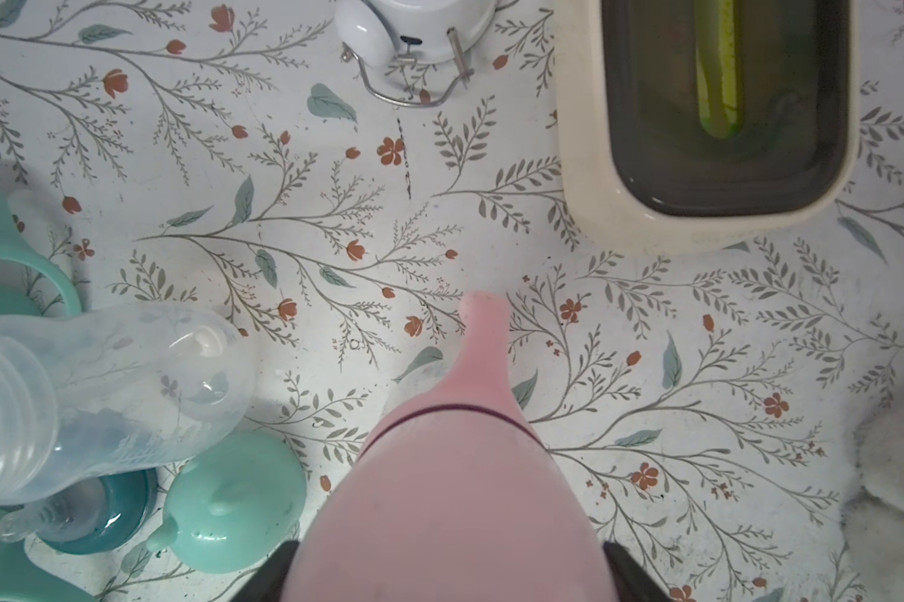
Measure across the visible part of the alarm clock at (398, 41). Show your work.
Actual span ≈ 7.7 cm
Opposite edges: (342, 41), (476, 41)
Span in pixels = 476 - 342 = 134 px
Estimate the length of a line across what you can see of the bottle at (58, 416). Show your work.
Actual span ≈ 5.5 cm
Opposite edges: (42, 317), (69, 484)
Span in pixels = sqrt((69 - 42)^2 + (484 - 317)^2) = 169 px
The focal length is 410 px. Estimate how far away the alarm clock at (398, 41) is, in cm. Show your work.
Depth = focal length * actual span / span in pixels = 410 * 7.7 / 134 = 23.6 cm
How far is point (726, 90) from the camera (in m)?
0.189
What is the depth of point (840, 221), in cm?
25.5
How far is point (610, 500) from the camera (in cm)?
25.6
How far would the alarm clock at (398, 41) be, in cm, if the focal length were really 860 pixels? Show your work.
Depth = focal length * actual span / span in pixels = 860 * 7.7 / 134 = 49.4 cm
